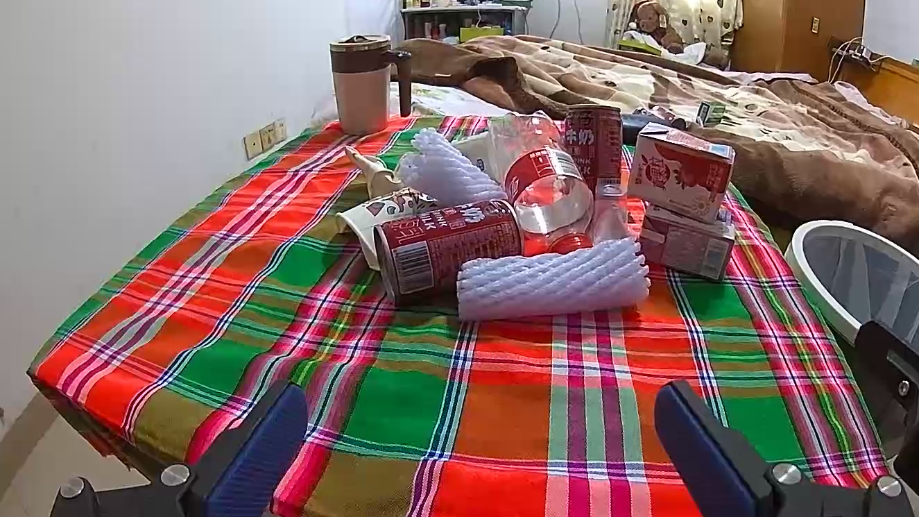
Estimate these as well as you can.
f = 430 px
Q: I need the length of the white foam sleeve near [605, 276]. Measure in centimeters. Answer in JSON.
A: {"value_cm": 11.3}
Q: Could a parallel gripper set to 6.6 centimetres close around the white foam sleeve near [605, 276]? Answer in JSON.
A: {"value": true}
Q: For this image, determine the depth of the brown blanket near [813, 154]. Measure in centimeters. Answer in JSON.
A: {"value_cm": 68.0}
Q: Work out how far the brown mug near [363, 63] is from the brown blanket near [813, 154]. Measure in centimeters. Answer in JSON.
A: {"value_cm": 87.1}
